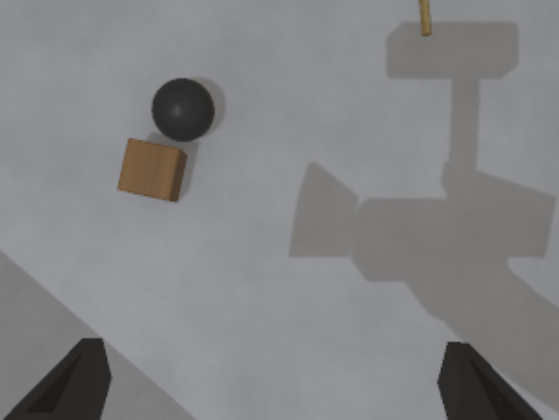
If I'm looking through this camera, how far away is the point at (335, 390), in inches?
13.6

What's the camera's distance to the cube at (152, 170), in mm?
315

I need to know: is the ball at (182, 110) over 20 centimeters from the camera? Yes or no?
yes

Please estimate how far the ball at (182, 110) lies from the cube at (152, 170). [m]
0.041

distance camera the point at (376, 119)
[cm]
35.3

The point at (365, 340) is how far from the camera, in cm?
34.8

